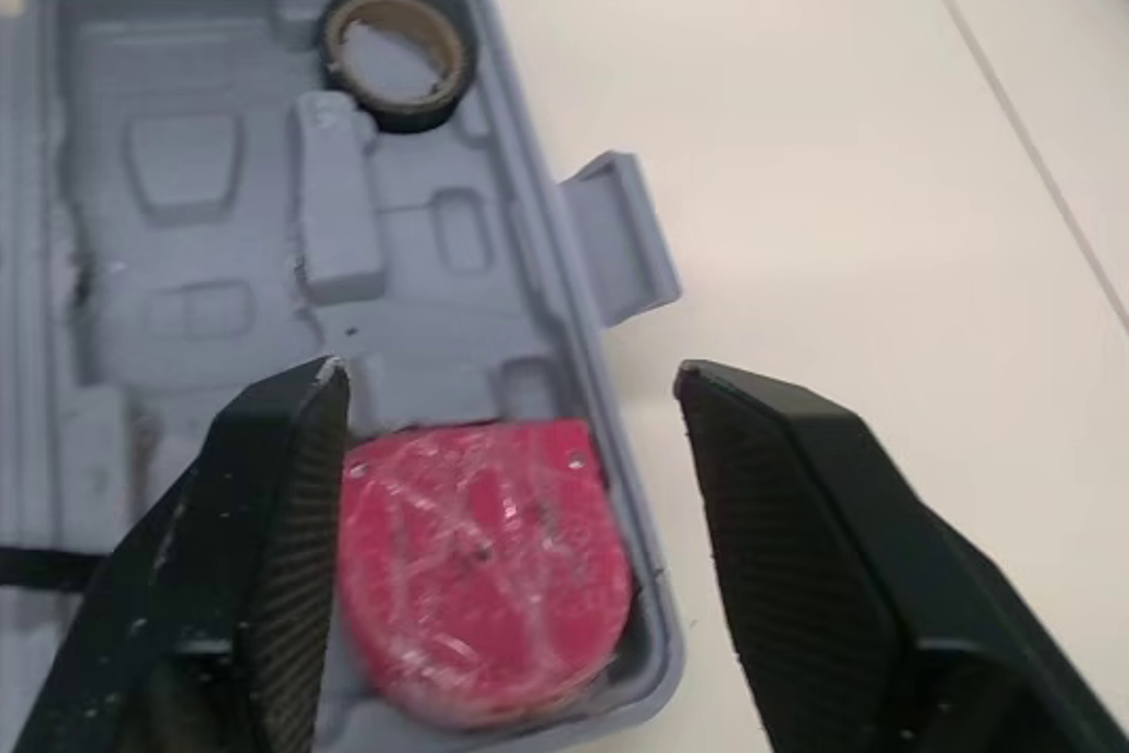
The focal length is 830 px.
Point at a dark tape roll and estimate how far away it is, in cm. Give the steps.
Pixel: (390, 9)
Opposite edges: (331, 2), (456, 107)
Span in the image = √((456 - 331)² + (107 - 2)²) = 163 px
Real span ≈ 4.6 cm
Depth = focal length × real span / span in the image = 830 × 4.6 / 163 = 23.4 cm
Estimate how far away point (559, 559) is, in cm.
16.5
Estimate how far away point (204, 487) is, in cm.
7.0
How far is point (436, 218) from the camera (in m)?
0.21
